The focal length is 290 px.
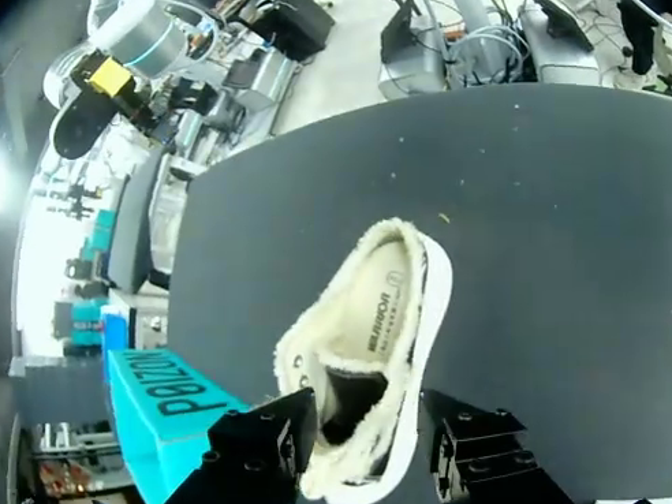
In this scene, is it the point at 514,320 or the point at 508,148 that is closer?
the point at 514,320

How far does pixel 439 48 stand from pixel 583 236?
0.953 metres

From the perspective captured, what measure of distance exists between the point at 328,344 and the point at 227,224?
341mm

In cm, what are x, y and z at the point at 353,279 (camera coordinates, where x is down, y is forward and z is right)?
(2.1, 22.1, 1.3)

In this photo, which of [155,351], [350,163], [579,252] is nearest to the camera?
[579,252]

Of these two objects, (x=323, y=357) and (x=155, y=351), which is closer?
(x=323, y=357)

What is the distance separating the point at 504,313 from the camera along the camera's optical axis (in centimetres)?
19.1

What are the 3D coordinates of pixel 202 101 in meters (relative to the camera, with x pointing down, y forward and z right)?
(-1.292, 2.022, -1.138)

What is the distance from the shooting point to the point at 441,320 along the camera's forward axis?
21.9 centimetres

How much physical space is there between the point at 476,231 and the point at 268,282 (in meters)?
0.257

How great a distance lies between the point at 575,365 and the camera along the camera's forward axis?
14.6 centimetres

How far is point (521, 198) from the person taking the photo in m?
0.199

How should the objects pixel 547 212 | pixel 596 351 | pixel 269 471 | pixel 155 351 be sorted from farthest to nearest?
pixel 155 351
pixel 547 212
pixel 596 351
pixel 269 471

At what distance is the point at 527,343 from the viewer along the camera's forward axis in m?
0.175

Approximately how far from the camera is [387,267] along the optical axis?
0.708 feet

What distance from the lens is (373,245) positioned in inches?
8.83

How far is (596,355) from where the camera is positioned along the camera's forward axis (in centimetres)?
13.7

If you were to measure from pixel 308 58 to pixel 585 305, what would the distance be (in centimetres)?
231.8

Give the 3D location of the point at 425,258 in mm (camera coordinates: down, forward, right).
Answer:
(4, 194, 62)

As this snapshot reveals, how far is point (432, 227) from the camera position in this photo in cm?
24.4

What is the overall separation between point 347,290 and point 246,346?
22.9 centimetres

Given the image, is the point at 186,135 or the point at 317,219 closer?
the point at 317,219

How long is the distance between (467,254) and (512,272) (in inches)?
1.61
